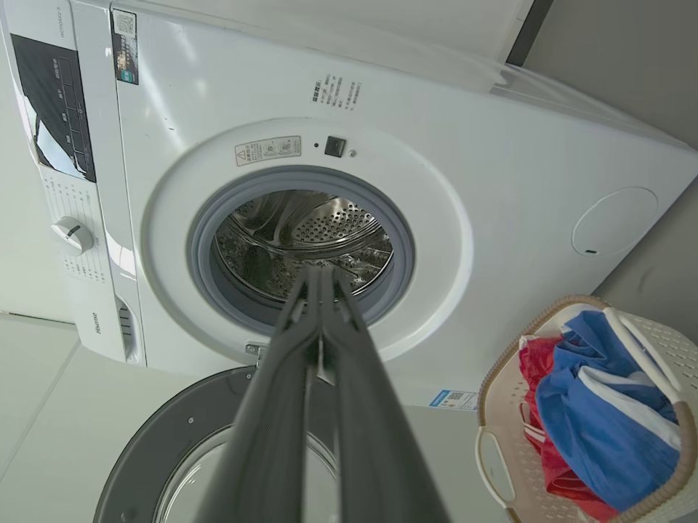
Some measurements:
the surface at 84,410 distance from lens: 108 cm
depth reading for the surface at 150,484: 51 cm
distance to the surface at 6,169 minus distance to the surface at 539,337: 41 cm
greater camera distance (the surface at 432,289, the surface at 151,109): the surface at 432,289
